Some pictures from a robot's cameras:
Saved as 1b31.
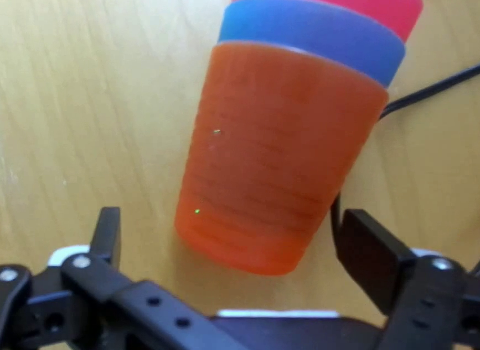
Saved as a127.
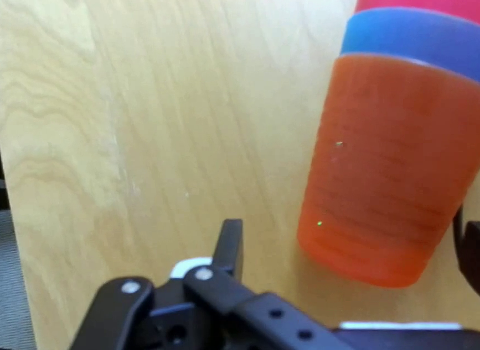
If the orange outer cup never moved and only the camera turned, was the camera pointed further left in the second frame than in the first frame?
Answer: yes
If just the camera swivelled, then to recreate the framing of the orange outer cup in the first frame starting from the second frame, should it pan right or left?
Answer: right
